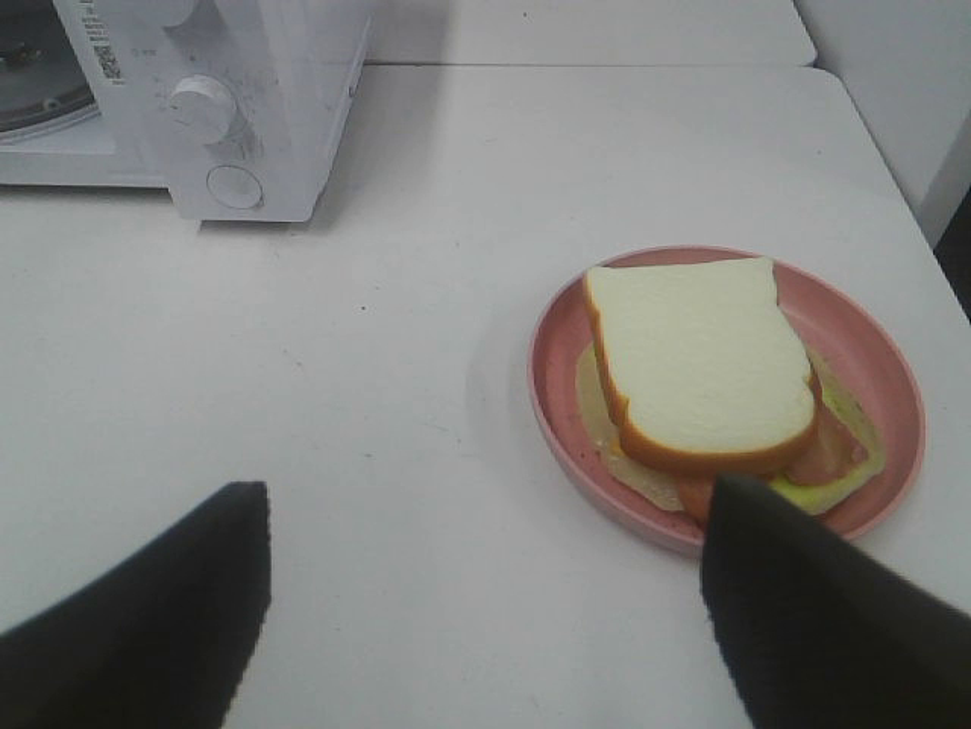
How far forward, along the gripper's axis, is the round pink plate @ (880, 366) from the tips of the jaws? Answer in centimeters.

about 28.7 cm

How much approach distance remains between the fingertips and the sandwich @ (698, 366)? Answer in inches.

about 9.9 in

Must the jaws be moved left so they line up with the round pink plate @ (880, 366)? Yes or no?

no

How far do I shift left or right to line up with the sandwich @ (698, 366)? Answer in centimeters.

11.3 cm to the right

